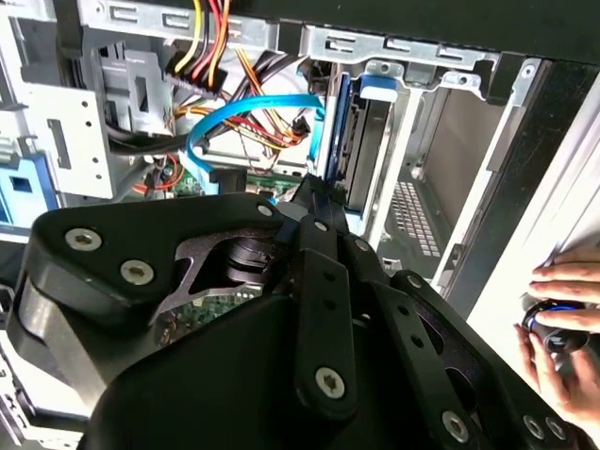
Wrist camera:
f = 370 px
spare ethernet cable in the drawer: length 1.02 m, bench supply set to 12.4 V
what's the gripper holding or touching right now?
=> Its fingertips are at a slim part with blue edges inside the computer case, but I can't tell for sure whether they're gripping it.
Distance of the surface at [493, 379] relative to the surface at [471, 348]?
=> Roughly 10 millimeters
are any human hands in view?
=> Yes, a person's hands are visible at the right edge.
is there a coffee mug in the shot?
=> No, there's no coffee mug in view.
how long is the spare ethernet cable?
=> The spare ethernet cable is 1.02 m long.
